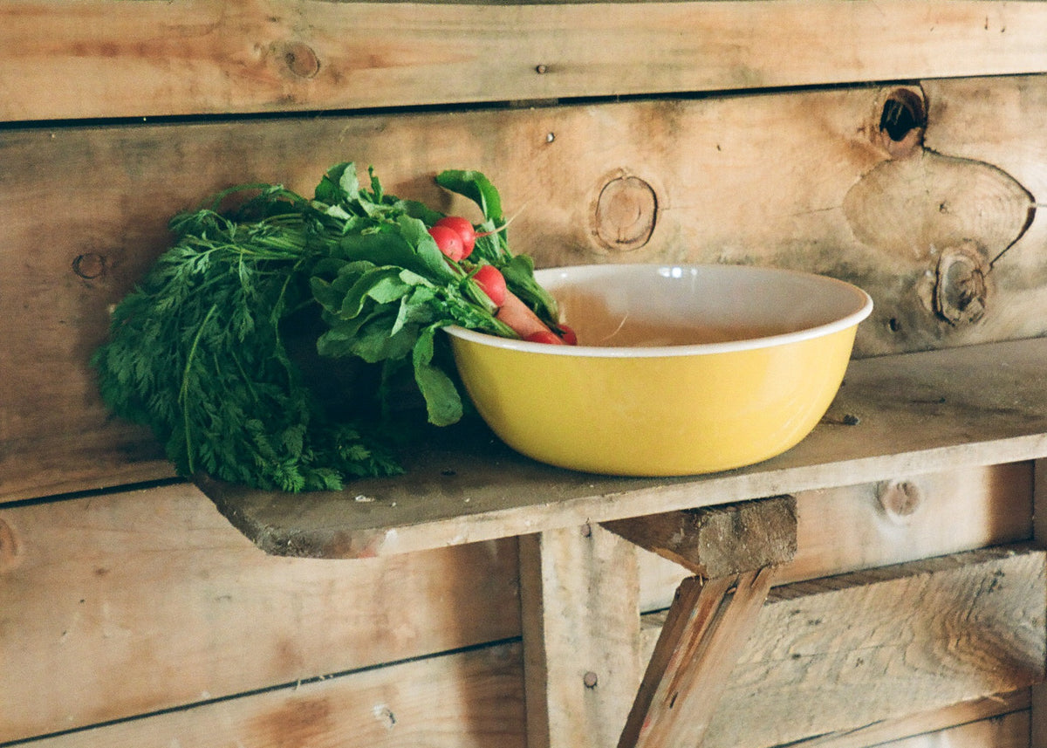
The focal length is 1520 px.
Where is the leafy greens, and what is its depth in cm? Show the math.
Location: (283, 291)
Opposite edges: (108, 404), (525, 257)
Size in the image = sqrt((525 - 108)**2 + (404 - 257)**2) = 442 px
Physical size ~ 30.8 cm
Distance = focal length * physical size / size in the image = 1520 * 30.8 / 442 = 105.9 cm
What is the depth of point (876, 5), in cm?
131.4
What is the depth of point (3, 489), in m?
1.157
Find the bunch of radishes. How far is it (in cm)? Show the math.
Location: (496, 285)
Opposite edges: (436, 221), (555, 345)
Size in the image = sqrt((555 - 436)**2 + (345 - 221)**2) = 172 px
Physical size ~ 11.9 cm
Distance = focal length * physical size / size in the image = 1520 * 11.9 / 172 = 105.2 cm
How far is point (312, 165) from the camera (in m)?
1.176
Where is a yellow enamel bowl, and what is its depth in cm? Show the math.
Location: (667, 366)
Opposite edges: (469, 394), (852, 340)
Size in the image = sqrt((852 - 469)**2 + (394 - 340)**2) = 387 px
Physical size ~ 25.8 cm
Distance = focal length * physical size / size in the image = 1520 * 25.8 / 387 = 101.3 cm
